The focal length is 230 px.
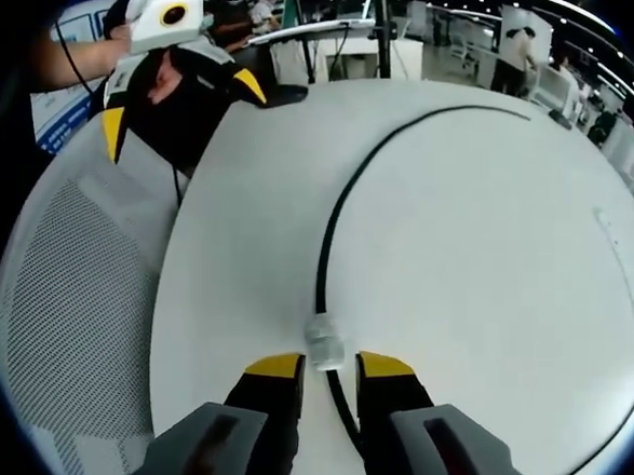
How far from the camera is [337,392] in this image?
0.357 ft

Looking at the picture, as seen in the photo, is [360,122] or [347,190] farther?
[360,122]

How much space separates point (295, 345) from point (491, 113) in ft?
1.687

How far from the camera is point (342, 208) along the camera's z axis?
0.637 feet

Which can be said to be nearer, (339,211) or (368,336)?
(368,336)

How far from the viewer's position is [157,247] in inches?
8.25

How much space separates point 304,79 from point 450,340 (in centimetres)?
179.3

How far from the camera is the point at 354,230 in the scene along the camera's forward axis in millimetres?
179

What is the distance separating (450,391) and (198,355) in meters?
0.172

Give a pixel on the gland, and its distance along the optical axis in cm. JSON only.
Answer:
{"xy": [324, 343], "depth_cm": 11.4}

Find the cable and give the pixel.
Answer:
(335,214)

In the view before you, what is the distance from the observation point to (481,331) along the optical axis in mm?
116

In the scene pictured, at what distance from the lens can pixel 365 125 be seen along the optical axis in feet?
0.917

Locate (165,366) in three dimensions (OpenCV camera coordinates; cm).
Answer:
(-11.8, 9.9, 12.7)

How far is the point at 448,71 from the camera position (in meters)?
2.650

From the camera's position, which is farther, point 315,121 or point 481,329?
point 315,121

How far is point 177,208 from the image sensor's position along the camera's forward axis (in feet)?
0.809

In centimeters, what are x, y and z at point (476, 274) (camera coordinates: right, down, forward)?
(12.1, 2.8, 14.0)

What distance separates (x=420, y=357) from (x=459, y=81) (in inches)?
156.42
